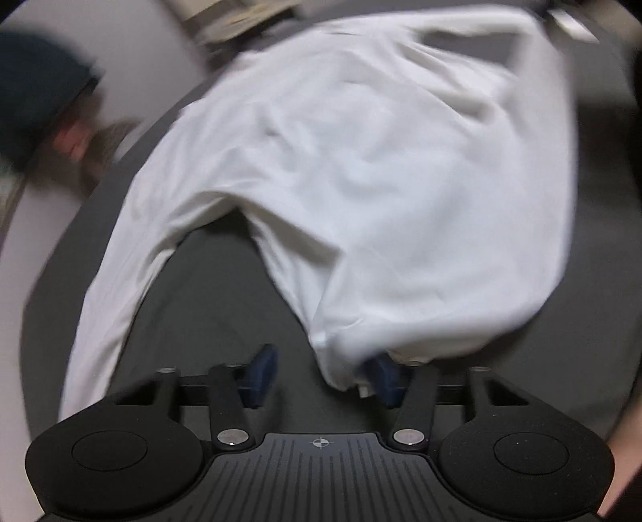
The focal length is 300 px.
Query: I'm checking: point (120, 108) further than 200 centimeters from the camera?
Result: No
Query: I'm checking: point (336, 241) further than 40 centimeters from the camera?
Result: No
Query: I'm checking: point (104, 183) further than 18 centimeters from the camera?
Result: Yes
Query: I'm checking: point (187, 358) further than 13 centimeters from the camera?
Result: Yes
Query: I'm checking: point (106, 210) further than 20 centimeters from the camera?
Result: Yes
